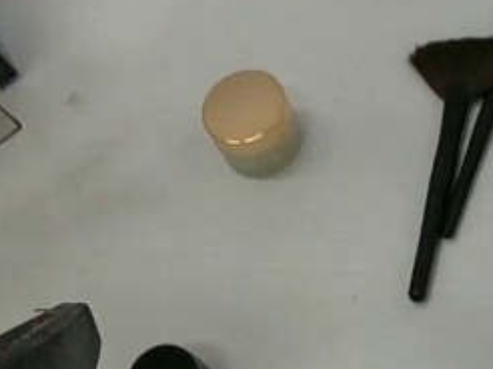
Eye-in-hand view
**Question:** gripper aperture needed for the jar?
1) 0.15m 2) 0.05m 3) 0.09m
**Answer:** 2

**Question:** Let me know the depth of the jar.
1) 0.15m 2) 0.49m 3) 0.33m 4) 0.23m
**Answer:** 2

